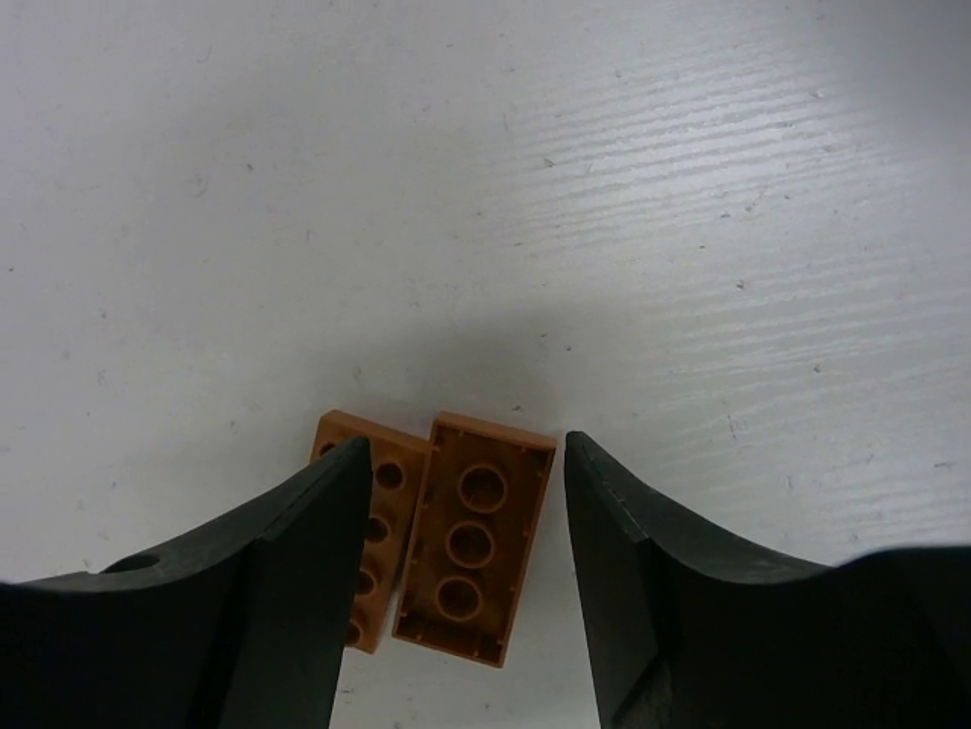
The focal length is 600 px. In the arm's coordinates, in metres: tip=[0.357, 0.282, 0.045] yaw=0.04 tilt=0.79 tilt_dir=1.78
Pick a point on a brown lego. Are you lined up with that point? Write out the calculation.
Brown lego: pixel (487, 471)
Spot straight below the gripper: (471, 442)
Error right in the picture ≈ 0.004 m
Error up in the picture ≈ -0.007 m
Picture right, in the arm's axes = (cos(yaw), sin(yaw)) = (cos(0.04), sin(0.04)) = (0.999, 0.040)
Picture up, in the arm's axes = (-sin(yaw), cos(yaw)) = (-0.040, 0.999)
Move = error right × picture right + error up × picture up = 0.004 × (0.999, 0.040) + (-0.007) × (-0.040, 0.999) = (0.004, -0.007) m
Goal = tip + move = (0.357, 0.282) + (0.004, -0.007) = (0.361, 0.275) m
Distance to move = √(0.004² + (-0.007)²) = 0.008 m
Lined up (within 0.02 m)? 0.008 < 0.02, so yes
